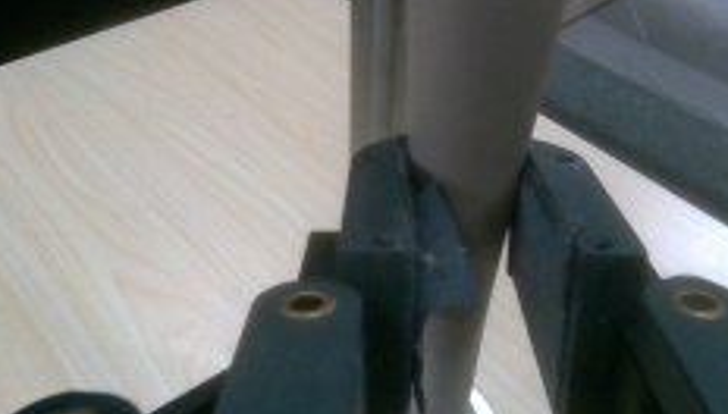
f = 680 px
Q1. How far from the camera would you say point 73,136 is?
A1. 542 mm.

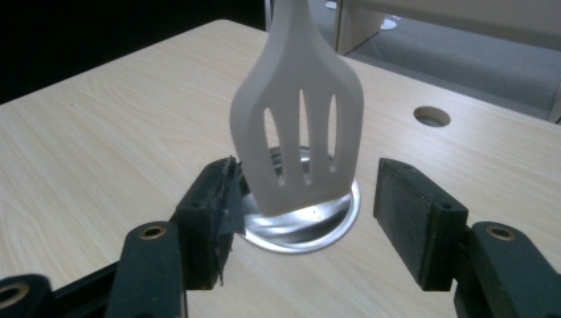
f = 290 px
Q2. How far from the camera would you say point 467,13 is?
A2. 1350 mm.

